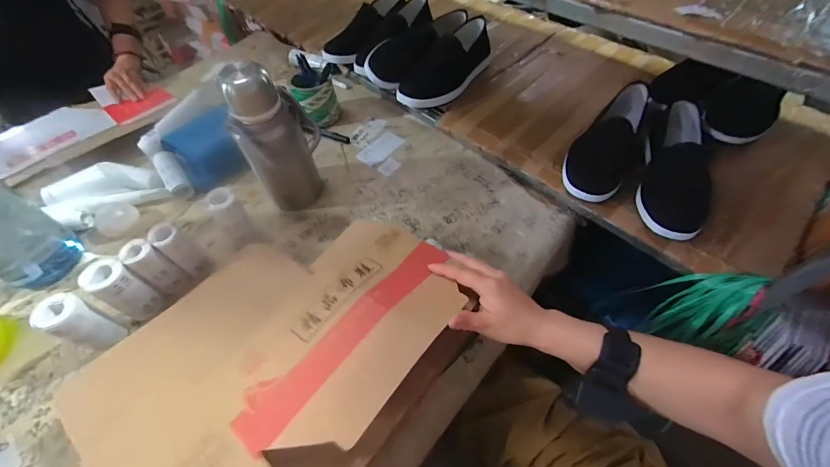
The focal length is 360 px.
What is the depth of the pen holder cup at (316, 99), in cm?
75.7
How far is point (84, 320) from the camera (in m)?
0.458
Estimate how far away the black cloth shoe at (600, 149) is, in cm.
62.1
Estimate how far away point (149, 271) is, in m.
0.504
